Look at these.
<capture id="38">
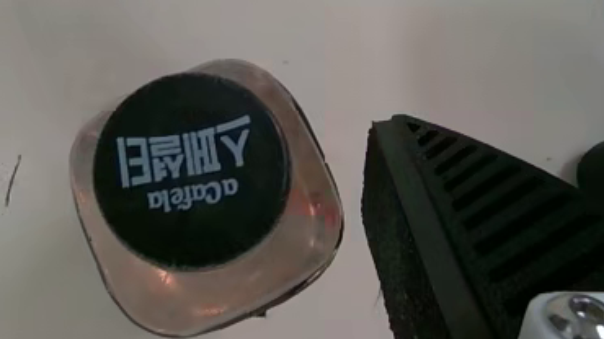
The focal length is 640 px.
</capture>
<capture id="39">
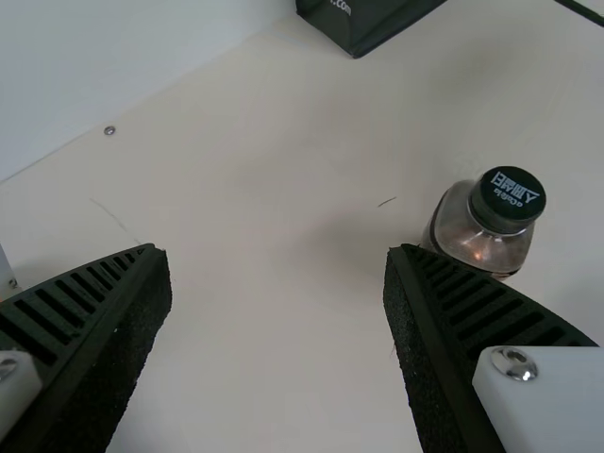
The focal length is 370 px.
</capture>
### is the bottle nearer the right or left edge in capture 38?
left

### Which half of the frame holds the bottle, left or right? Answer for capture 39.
right

